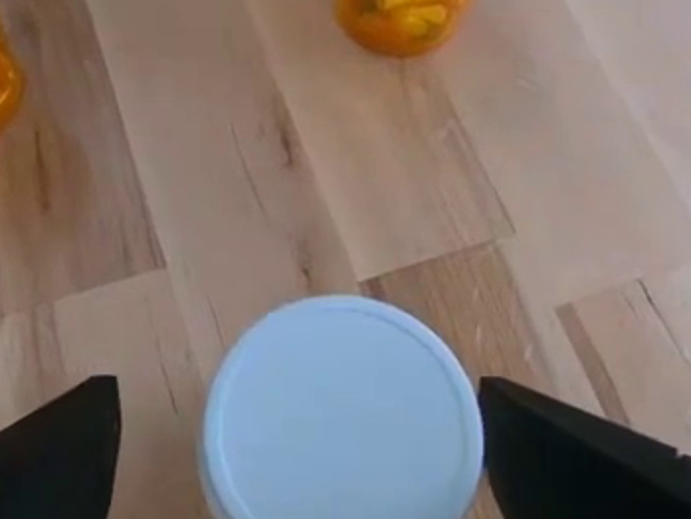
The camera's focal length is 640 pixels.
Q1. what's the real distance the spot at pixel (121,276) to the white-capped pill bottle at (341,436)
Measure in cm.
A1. 9.5

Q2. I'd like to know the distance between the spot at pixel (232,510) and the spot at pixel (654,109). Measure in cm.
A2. 17.0

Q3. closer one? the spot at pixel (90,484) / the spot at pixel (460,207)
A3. spot at pixel (90,484)

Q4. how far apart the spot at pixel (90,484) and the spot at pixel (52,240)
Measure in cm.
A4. 8.7

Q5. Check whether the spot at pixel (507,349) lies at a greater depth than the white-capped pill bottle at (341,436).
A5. yes

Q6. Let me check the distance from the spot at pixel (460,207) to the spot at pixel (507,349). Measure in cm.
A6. 3.9

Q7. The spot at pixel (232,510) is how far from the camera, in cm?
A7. 7.5

